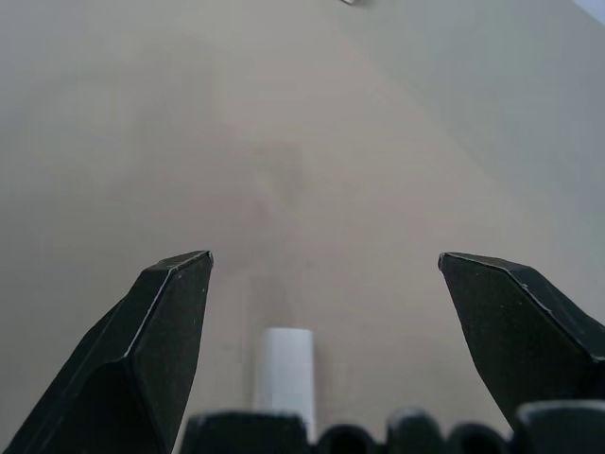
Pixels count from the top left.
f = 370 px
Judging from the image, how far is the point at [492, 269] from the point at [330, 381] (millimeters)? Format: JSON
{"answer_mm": 106}
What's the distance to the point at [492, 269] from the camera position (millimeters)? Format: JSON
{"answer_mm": 78}
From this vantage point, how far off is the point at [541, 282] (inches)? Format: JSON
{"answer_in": 2.8}
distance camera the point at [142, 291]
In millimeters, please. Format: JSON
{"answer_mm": 70}
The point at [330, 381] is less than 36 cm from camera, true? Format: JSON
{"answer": true}
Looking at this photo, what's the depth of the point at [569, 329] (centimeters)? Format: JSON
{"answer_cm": 6.1}
